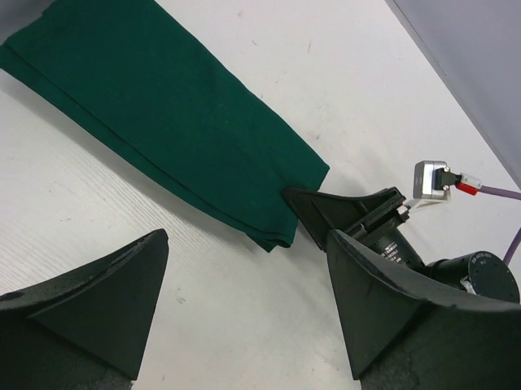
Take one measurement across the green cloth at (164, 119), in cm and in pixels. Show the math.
Real span ≈ 15.3 cm
Opposite edges: (132, 163), (212, 55)
Span in pixels = sqrt((212 - 132)^2 + (163 - 55)^2) = 134 px
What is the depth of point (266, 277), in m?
0.391
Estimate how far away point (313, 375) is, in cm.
40.3
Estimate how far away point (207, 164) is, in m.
0.350
